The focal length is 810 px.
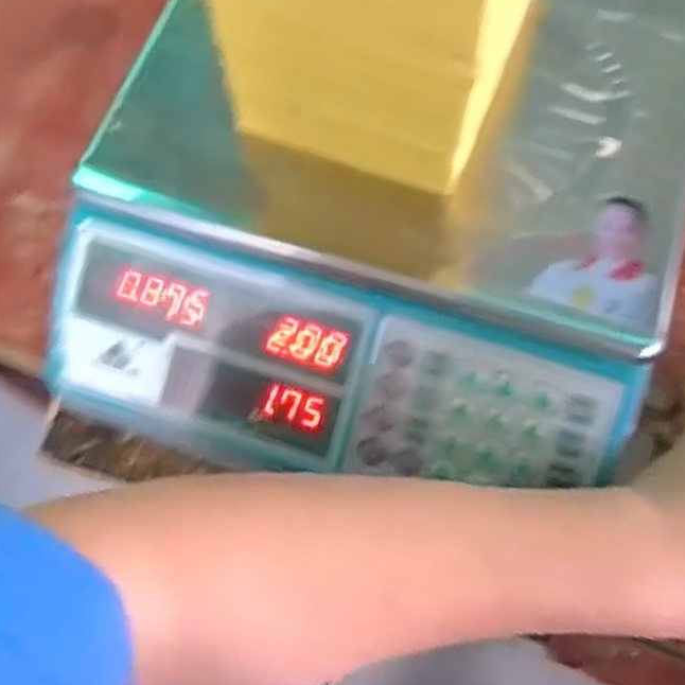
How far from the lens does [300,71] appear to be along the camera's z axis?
0.354 metres

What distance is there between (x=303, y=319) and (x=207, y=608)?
169 millimetres

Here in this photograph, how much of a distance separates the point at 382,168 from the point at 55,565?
236mm

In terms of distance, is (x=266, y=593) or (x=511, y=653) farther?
(x=511, y=653)

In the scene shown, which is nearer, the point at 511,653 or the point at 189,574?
the point at 189,574

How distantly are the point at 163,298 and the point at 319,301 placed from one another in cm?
8.1

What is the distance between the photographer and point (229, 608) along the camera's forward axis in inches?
11.08

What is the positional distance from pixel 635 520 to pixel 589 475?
2.29 inches

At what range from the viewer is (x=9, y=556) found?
222 millimetres

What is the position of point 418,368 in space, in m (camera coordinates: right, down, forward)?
(0.037, 0.012, 0.399)

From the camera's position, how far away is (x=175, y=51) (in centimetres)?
41.1

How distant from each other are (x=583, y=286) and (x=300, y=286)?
140 millimetres

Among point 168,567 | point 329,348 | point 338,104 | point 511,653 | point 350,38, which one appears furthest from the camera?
point 511,653

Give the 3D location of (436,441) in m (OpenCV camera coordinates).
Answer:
(0.046, 0.048, 0.406)

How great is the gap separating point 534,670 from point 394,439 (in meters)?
0.923

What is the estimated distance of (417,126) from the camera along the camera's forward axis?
1.166 ft

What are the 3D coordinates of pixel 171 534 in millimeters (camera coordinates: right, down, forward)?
(-55, 62, 276)

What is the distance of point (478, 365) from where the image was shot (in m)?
0.391

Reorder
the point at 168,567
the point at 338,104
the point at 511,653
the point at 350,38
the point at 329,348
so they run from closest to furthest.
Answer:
the point at 168,567 → the point at 350,38 → the point at 338,104 → the point at 329,348 → the point at 511,653

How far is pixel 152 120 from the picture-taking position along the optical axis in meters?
0.416

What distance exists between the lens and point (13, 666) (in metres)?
0.212

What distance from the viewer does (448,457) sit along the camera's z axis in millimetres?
406
